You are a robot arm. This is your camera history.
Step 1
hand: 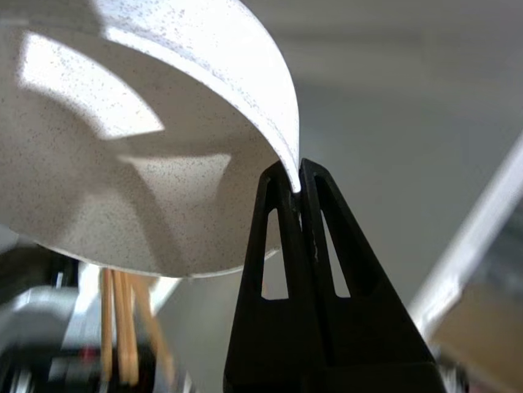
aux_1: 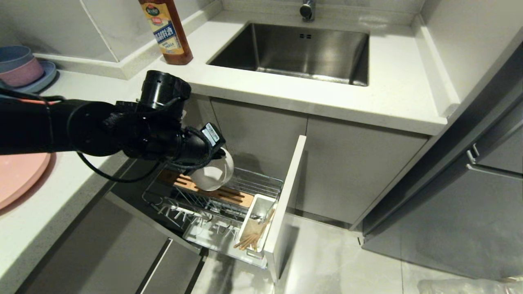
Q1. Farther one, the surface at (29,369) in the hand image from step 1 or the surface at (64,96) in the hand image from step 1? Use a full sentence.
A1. Comparing the surface at (64,96) in the hand image from step 1 and the surface at (29,369) in the hand image from step 1, the more distant object is the surface at (29,369) in the hand image from step 1.

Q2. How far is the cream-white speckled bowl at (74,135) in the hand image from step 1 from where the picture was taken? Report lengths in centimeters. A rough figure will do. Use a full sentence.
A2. The camera is separated from the cream-white speckled bowl at (74,135) in the hand image from step 1 by 16 cm.

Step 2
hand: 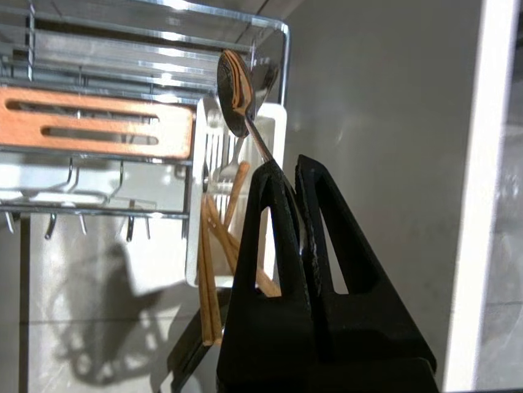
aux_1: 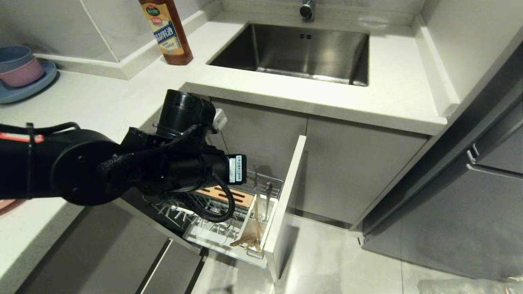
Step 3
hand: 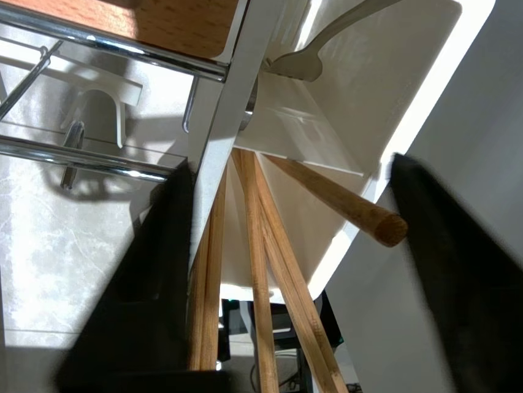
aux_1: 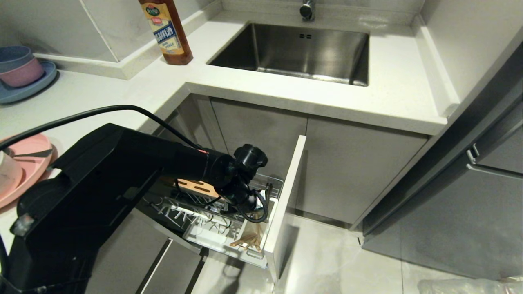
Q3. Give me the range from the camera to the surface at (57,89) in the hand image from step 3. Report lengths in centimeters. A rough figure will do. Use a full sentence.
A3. Looking through the camera, the surface at (57,89) in the hand image from step 3 is about 69 cm away.

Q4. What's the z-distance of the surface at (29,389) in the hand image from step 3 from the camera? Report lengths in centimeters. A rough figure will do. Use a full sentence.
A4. Looking through the camera, the surface at (29,389) in the hand image from step 3 is about 117 cm away.

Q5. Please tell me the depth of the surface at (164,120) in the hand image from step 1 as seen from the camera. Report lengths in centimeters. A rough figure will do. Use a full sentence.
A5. The camera depth at the surface at (164,120) in the hand image from step 1 is 17 cm.

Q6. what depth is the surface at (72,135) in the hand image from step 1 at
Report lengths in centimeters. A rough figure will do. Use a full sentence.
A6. The surface at (72,135) in the hand image from step 1 lies at roughly 16 cm from the camera.

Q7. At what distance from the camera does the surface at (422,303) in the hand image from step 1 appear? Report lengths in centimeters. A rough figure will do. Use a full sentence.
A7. The camera sees the surface at (422,303) in the hand image from step 1 at a depth of 23 cm.

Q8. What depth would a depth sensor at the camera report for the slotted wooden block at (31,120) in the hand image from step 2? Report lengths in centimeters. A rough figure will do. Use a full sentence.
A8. The distance between the camera and the slotted wooden block at (31,120) in the hand image from step 2 comes out to 30 cm.

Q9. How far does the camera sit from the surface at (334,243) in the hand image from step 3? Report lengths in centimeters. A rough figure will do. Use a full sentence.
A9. Measured from the camera, the surface at (334,243) in the hand image from step 3 is 18 cm away.

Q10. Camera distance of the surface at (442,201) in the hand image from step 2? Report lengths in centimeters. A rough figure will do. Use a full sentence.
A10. The range from the camera to the surface at (442,201) in the hand image from step 2 is 18 cm.

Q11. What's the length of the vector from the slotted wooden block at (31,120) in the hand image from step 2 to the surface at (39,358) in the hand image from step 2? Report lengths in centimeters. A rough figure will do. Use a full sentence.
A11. The distance separating the slotted wooden block at (31,120) in the hand image from step 2 and the surface at (39,358) in the hand image from step 2 is roughly 76 cm.

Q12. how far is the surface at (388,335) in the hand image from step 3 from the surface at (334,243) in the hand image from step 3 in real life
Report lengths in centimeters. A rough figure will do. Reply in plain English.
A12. Straight-line distance, the surface at (334,243) in the hand image from step 3 to the surface at (388,335) in the hand image from step 3: 9 cm.

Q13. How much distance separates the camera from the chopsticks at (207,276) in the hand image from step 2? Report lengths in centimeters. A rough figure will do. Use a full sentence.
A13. The chopsticks at (207,276) in the hand image from step 2 has a depth from the camera of 32 cm.

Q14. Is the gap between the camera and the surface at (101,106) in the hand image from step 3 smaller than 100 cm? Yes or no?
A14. yes

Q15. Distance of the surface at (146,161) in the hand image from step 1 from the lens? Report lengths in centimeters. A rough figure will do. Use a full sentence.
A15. The distance between the lens and the surface at (146,161) in the hand image from step 1 is 18 cm.

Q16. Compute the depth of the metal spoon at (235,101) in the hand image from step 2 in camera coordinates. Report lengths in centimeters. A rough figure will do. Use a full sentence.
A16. Measured from the camera, the metal spoon at (235,101) in the hand image from step 2 is 22 cm away.

